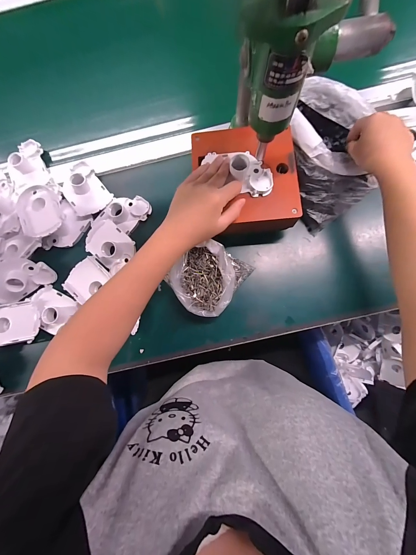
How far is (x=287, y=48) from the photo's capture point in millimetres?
176

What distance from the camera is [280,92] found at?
0.21 m

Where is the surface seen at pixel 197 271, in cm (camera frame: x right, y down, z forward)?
(-1.6, -0.9, 38.3)

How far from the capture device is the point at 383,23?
0.20 metres

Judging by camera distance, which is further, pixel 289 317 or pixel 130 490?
pixel 289 317

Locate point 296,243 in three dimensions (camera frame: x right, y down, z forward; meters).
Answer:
(0.149, -0.057, 0.410)

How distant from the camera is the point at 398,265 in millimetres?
312

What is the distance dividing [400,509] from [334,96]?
507 millimetres

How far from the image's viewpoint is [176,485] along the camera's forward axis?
220mm

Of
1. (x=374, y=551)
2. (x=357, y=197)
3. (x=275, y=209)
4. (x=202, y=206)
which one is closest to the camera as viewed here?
(x=374, y=551)

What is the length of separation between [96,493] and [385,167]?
0.47m

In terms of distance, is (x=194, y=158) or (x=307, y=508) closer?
(x=307, y=508)

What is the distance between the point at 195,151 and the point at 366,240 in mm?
345

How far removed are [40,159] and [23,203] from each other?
124 mm

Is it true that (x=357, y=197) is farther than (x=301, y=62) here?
Yes

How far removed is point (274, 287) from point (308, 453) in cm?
22.8

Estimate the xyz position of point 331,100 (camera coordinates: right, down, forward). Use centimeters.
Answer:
(19.9, -28.6, 39.1)

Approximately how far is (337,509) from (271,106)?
1.111ft

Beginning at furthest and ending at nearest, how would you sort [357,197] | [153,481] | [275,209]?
[357,197] > [275,209] > [153,481]

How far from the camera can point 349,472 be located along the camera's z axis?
0.673 ft

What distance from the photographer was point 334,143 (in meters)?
0.42

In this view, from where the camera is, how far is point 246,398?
31.3cm

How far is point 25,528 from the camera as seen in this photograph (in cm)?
17.0
